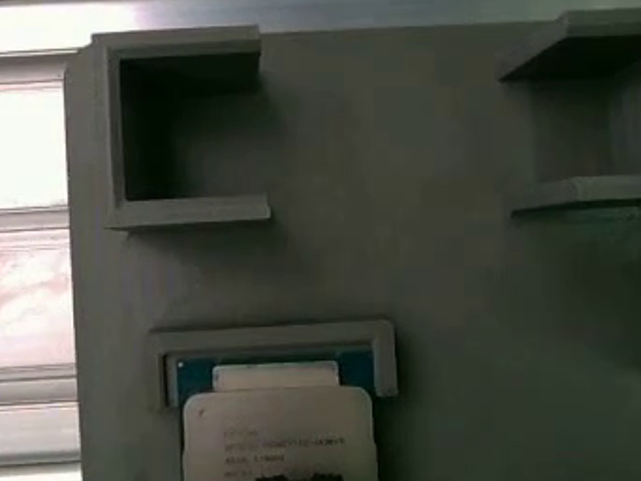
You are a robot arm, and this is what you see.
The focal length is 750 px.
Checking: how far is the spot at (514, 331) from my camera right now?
Maybe 19.0 centimetres.
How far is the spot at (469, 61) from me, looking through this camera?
Estimated at 18.8 centimetres.
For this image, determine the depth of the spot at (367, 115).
The depth is 18.6 centimetres.
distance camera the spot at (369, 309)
About 18.6 centimetres from the camera.
